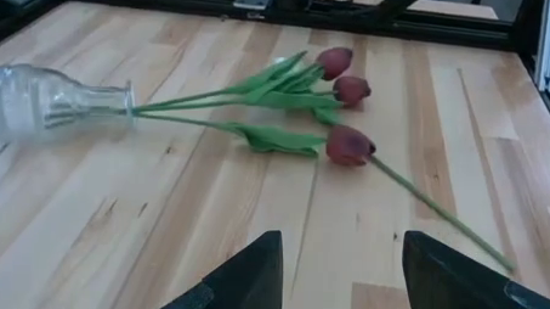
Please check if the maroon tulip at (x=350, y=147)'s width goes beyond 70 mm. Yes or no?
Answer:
No.
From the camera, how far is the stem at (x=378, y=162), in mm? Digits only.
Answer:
398
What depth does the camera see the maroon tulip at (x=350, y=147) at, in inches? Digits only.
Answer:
14.9
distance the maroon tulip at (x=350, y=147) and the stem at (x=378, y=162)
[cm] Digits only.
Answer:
3.9
